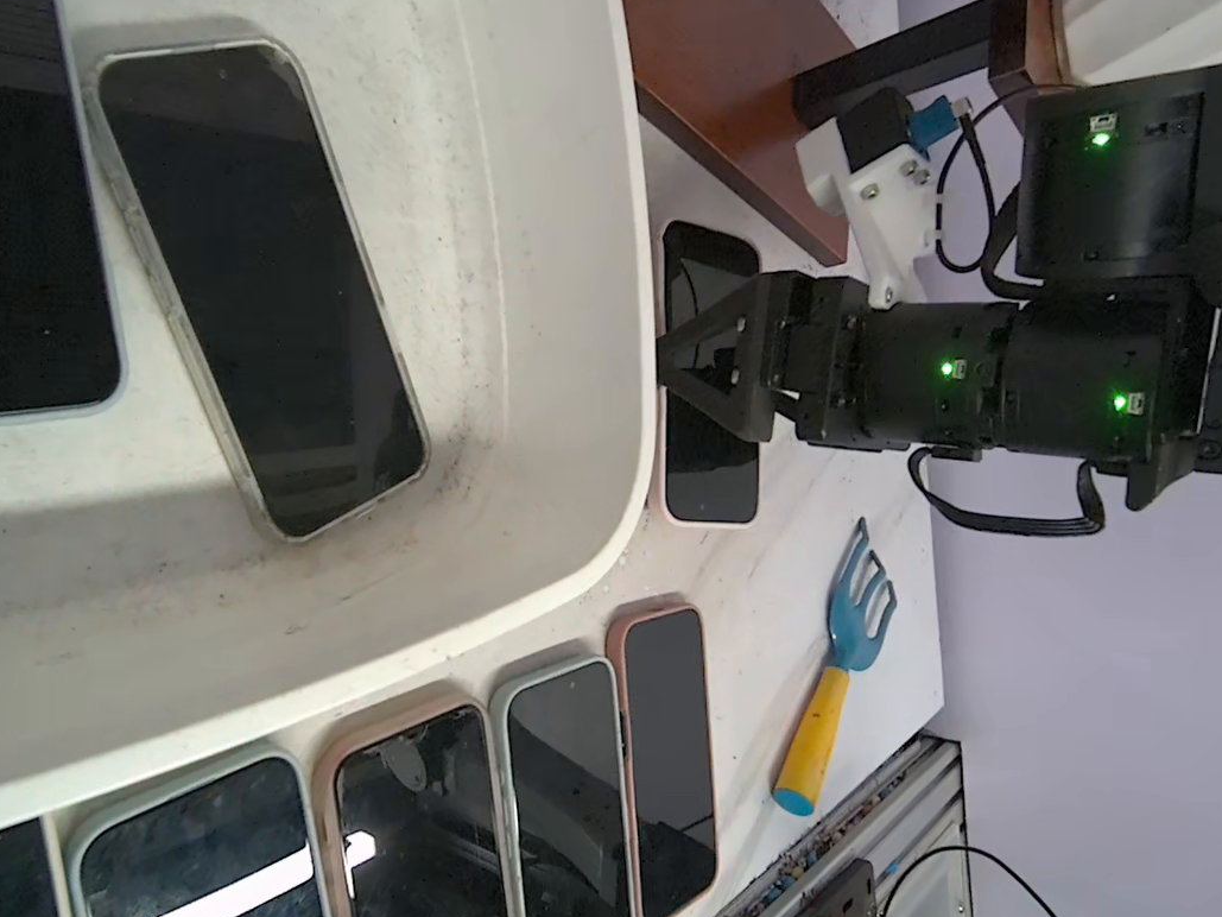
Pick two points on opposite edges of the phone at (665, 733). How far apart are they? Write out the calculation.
Physical span ≈ 15.2 cm
Opposite edges: (651, 610), (686, 905)
Span in the image = √((686 - 651)² + (905 - 610)²) = 297 px
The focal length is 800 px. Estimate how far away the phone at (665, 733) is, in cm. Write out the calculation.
Depth = focal length · physical span / span in the image = 800 · 15.2 / 297 = 40.9 cm
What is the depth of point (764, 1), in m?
0.49
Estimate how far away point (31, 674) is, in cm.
21.8
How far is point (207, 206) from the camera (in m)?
0.26
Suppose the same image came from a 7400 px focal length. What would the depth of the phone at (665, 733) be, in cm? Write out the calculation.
Depth = focal length · physical span / span in the image = 7400 · 15.2 / 297 = 378.7 cm
